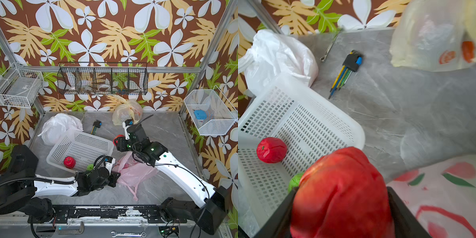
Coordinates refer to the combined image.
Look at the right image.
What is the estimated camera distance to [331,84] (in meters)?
0.454

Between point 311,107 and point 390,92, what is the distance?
0.242 meters

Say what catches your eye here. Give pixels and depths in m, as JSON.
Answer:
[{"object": "red apple", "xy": [343, 195], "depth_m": 0.069}]

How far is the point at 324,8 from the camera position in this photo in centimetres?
50.0

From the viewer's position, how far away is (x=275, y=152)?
0.350 m

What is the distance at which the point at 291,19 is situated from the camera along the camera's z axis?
0.585 m

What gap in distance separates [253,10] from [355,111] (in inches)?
25.86

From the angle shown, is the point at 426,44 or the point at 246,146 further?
the point at 246,146

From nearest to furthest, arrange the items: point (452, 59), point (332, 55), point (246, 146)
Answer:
point (452, 59)
point (246, 146)
point (332, 55)

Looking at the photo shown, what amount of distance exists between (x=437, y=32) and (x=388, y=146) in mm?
242

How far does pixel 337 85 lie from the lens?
1.434ft

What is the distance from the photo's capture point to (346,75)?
44.3 centimetres

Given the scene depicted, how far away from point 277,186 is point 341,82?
33.9cm

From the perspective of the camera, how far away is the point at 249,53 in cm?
37.8

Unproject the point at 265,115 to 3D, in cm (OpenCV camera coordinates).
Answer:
(-30.2, -1.1, 40.6)

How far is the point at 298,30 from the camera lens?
24.83 inches

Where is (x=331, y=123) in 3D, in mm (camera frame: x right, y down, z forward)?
(-75, 14, 379)
